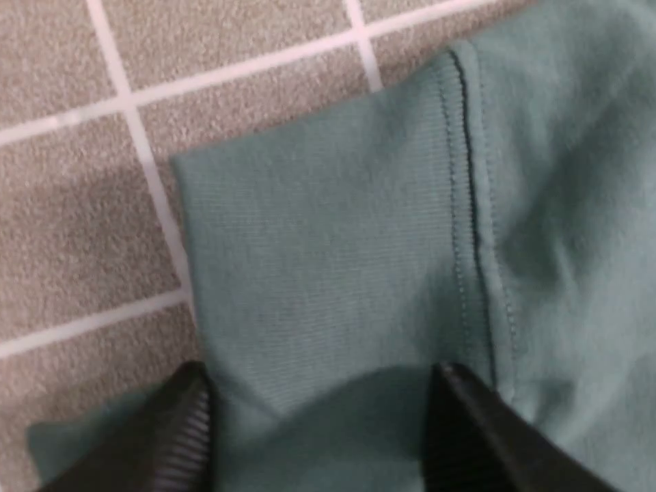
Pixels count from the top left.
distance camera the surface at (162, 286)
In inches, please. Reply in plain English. Relative to the camera, the surface at (162, 286) sits at a depth of 4.8 inches.
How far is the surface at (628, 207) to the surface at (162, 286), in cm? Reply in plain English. The distance of the surface at (628, 207) from the surface at (162, 286) is about 8.9 centimetres.
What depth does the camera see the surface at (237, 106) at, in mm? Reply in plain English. The surface at (237, 106) lies at roughly 122 millimetres from the camera.
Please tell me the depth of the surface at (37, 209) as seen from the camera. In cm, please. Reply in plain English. Relative to the camera, the surface at (37, 209) sits at a depth of 11.8 centimetres.
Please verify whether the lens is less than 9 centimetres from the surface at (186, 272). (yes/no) no
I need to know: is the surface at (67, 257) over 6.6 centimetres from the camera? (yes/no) yes
